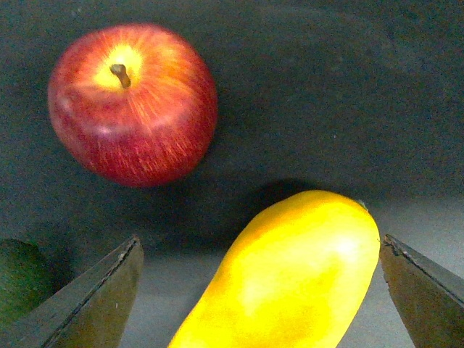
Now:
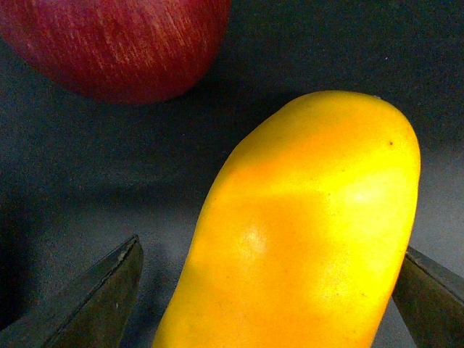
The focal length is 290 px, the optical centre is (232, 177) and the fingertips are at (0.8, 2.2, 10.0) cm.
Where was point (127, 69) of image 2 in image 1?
[150, 173]
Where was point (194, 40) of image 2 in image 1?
[193, 150]
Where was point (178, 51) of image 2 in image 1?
[182, 158]
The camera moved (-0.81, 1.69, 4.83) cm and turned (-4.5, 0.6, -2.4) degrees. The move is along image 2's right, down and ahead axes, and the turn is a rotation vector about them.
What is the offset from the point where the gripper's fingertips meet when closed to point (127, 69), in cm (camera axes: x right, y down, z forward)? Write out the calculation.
Same point in image 1: (150, 173)
Lens distortion: small
With the camera's turn undone = (150, 173) rotated by (4.5, -0.6, 2.4) degrees = (147, 147)
Parallax in y = 147 - 69 = 78 px
Pixels from centre = 147 - 177 = -30 px
Depth = (focal length * move down - pixels from centre * move ahead) / parallax = (290 * 1.69 - (-30) * 4.83) / 78 = (490.1 - (-144.9)) / 78 = 635 / 78 = 8.1 cm
Right of the camera = (x - centre x) * depth / focal length = (127 - 232) * 8.1 / 290 = -2.9 cm
Down from the camera = (y - centre y) * depth / focal length = (69 - 177) * 8.1 / 290 = -3.0 cm
Offset = (right, down, depth) - fingertips = (-2.9, -3.0, 8.1) - (0.8, 2.2, 10.0) = (-3.7, -5.2, -1.9) cm
Between the fingers? no
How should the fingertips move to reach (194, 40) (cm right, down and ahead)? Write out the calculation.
Same point in image 1: (193, 150)
Lens distortion: small
With the camera's turn undone = (193, 150) rotated by (4.5, -0.6, 2.4) degrees = (191, 125)
Parallax in y = 125 - 40 = 85 px
Pixels from centre = 125 - 177 = -52 px
Depth = (focal length * move down - pixels from centre * move ahead) / parallax = (290 * 1.69 - (-52) * 4.83) / 85 = (490.1 - (-251.16)) / 85 = 741.26 / 85 = 8.7 cm
Right of the camera = (x - centre x) * depth / focal length = (194 - 232) * 8.7 / 290 = -1.1 cm
Down from the camera = (y - centre y) * depth / focal length = (40 - 177) * 8.7 / 290 = -4.1 cm
Offset = (right, down, depth) - fingertips = (-1.1, -4.1, 8.7) - (0.8, 2.2, 10.0) = (-1.9, -6.3, -1.3) cm
Between the fingers? no
